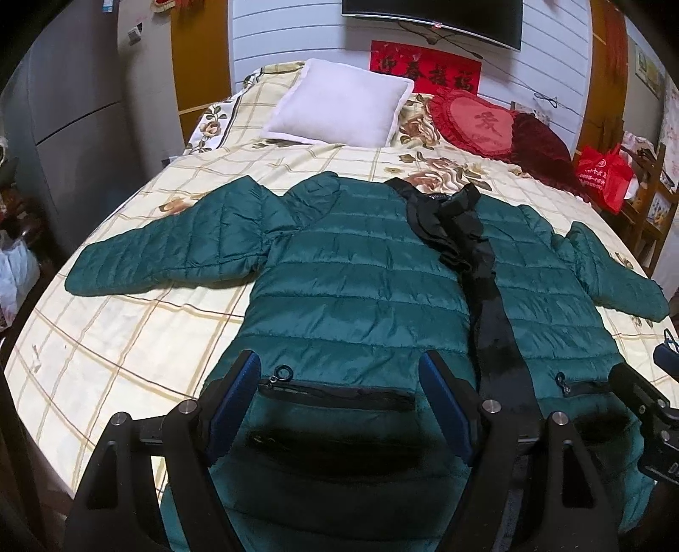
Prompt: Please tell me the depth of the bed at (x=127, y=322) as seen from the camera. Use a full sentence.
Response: From the look of it, the bed at (x=127, y=322) is 9.2 inches from the camera.

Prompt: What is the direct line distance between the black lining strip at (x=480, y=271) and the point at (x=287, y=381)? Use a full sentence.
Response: The black lining strip at (x=480, y=271) and the point at (x=287, y=381) are 8.9 inches apart.

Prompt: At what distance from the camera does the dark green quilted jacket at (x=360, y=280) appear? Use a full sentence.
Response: Seen from the camera, the dark green quilted jacket at (x=360, y=280) lies at a depth of 9.7 inches.

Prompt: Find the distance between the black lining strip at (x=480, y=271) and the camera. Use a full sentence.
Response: The distance from the camera to the black lining strip at (x=480, y=271) is 10.1 inches.

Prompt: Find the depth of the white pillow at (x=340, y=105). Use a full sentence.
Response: Along the camera's viewing axis, the white pillow at (x=340, y=105) is 25.2 inches out.

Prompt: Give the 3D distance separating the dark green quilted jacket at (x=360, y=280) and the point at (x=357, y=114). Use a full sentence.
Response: The straight-line distance between the dark green quilted jacket at (x=360, y=280) and the point at (x=357, y=114) is 25.1 inches.

